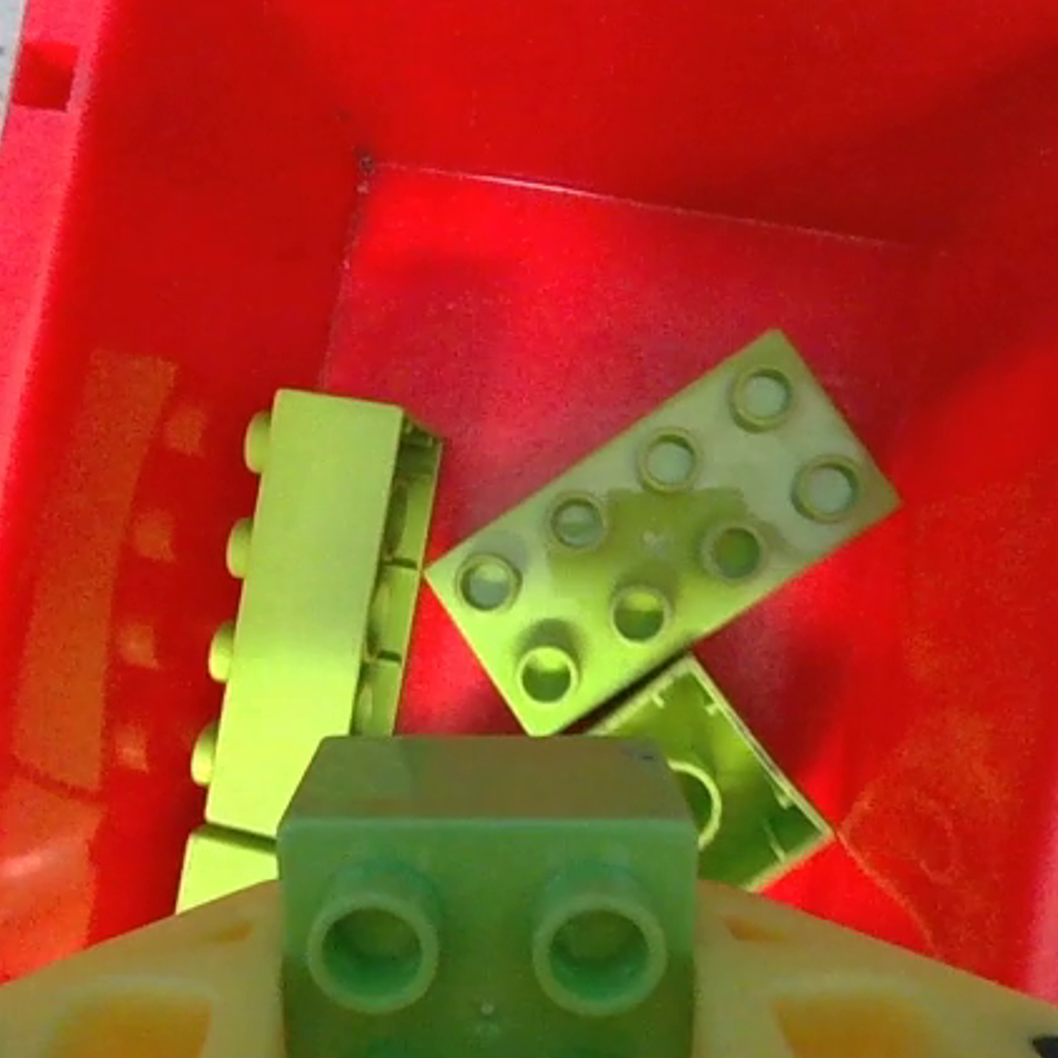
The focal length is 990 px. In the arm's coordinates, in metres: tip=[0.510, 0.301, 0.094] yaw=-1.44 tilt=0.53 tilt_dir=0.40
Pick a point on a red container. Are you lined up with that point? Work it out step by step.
Red container: pixel (750, 106)
Spot straight below the gripper: (490, 933)
Offset right in the image ≈ 0.030 m
Offset up in the image ≈ 0.093 m
Image right, in the arm's axes = (cos(yaw), sin(yaw)) = (cos(-1.44), sin(-1.44)) = (0.130, -0.991)
Image up, in the arm's axes = (-sin(yaw), cos(yaw)) = (0.991, 0.130)
Move = offset right · image right + offset up · image up = 0.030 · (0.130, -0.991) + 0.093 · (0.991, 0.130) = (0.096, -0.018) m
Goal = tip + move = (0.510, 0.301) + (0.096, -0.018) = (0.606, 0.283) m
Length of the move = √(0.096² + (-0.018)²) = 0.098 m
Lined up (within 0.02 m)? 0.098 ≥ 0.02, so no
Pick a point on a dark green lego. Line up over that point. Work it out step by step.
Dark green lego: pixel (488, 923)
Spot straight below the gripper: (490, 933)
Offset right in the image ≈ 0.004 m
Offset up in the image ≈ 0.008 m
Image right, in the arm's axes = (cos(yaw), sin(yaw)) = (cos(-1.44), sin(-1.44)) = (0.130, -0.991)
Image up, in the arm's axes = (-sin(yaw), cos(yaw)) = (0.991, 0.130)
Move = offset right · image right + offset up · image up = 0.004 · (0.130, -0.991) + 0.008 · (0.991, 0.130) = (0.008, -0.003) m
Goal = tip + move = (0.510, 0.301) + (0.008, -0.003) = (0.518, 0.298) m
Length of the move = √(0.008² + (-0.003)²) = 0.009 m
Lined up before the move (within 0.02 m)? 0.009 < 0.02, so yes
